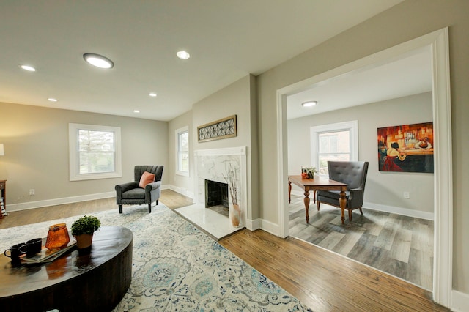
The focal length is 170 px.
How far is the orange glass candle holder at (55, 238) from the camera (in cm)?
140.3
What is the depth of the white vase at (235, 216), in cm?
271.7
